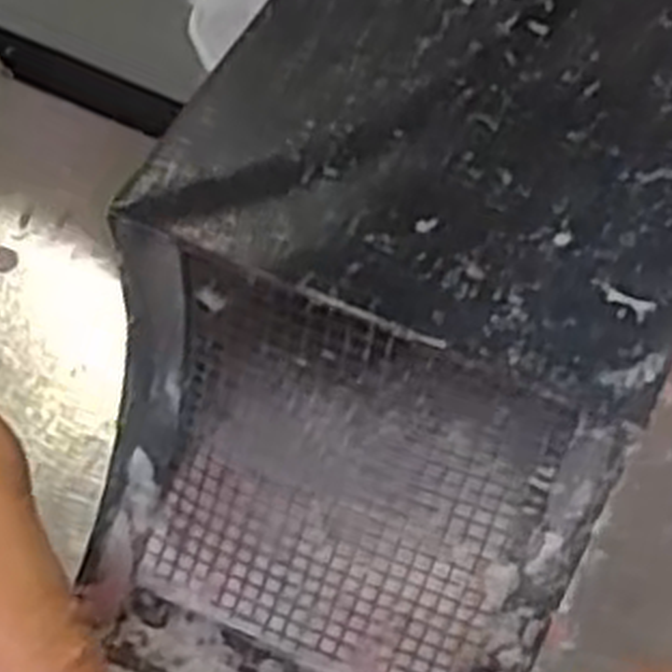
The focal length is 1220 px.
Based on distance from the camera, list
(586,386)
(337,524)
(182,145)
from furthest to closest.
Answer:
(337,524) → (182,145) → (586,386)

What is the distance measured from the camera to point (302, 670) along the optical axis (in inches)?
8.67

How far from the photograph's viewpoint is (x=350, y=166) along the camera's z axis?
186mm

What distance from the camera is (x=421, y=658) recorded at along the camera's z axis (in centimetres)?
21.5

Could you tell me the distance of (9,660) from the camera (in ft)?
0.572

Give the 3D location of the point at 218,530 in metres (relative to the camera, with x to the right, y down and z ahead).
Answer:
(-0.022, 0.036, 0.224)

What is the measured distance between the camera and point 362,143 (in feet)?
0.618

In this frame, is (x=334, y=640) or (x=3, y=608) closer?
(x=3, y=608)

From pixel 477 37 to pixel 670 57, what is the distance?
0.032 m

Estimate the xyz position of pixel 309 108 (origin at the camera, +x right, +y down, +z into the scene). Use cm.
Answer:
(-0.4, -3.5, 19.2)

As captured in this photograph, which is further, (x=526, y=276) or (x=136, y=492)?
(x=136, y=492)

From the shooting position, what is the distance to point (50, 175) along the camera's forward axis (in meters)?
0.297

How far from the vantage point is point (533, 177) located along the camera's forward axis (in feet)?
0.605

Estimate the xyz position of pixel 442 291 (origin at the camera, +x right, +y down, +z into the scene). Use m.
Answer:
(0.015, -0.006, 0.172)

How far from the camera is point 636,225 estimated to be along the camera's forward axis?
0.589ft

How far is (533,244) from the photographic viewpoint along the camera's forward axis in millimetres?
177

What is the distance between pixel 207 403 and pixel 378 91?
0.061 meters

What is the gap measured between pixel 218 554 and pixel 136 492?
1.9 cm

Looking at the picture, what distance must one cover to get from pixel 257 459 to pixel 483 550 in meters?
0.043

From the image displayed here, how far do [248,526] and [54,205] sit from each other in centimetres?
10.7

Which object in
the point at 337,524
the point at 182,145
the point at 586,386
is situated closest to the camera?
the point at 586,386
